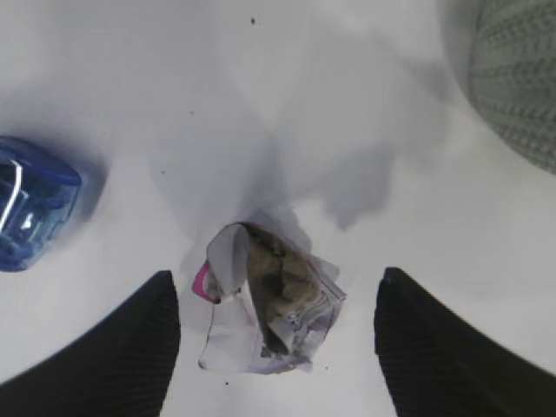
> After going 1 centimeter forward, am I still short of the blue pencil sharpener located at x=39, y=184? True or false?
True
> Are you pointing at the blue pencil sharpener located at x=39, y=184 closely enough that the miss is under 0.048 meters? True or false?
False
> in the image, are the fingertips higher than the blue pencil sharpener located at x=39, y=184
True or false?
False
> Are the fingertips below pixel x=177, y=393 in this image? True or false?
False
